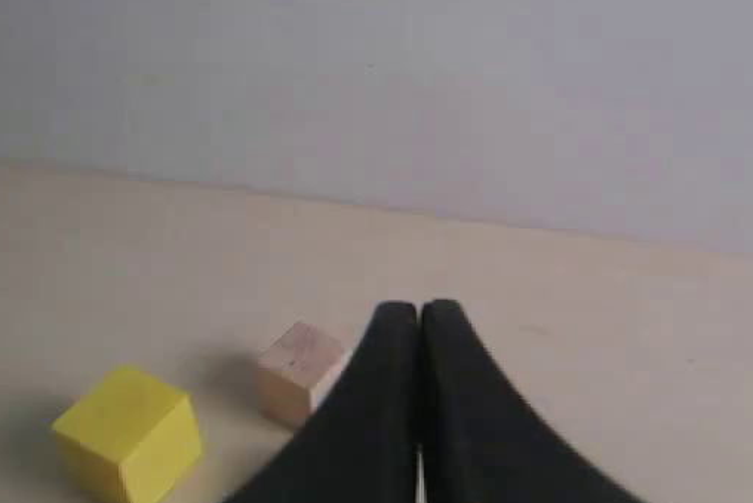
<question>To make space for a caption beside the smallest tan cube near (x=301, y=365), away from the yellow cube near (x=126, y=439), should the image be padded on the left or right edge?</question>
<answer>right</answer>
<question>Counting items across the picture from one side, which side, right or left, should you count from for the smallest tan cube near (x=301, y=365) to be counted after the yellow cube near (x=126, y=439)?</question>
<answer>left</answer>
